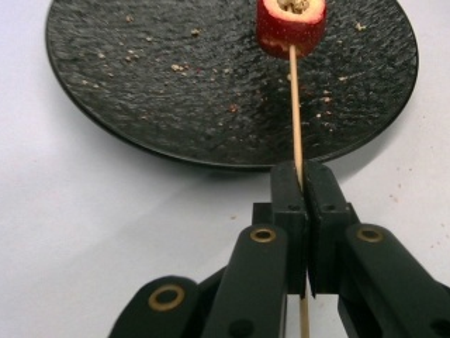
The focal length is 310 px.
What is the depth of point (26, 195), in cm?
13.6
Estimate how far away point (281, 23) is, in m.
0.13
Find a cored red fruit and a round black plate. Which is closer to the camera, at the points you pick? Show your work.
Cored red fruit: at (290, 19), depth ≈ 12.9 cm
Round black plate: at (184, 90), depth ≈ 16.0 cm
Compare the depths: 12.9 < 16.0
Closer to the camera: cored red fruit
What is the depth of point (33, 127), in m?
0.15
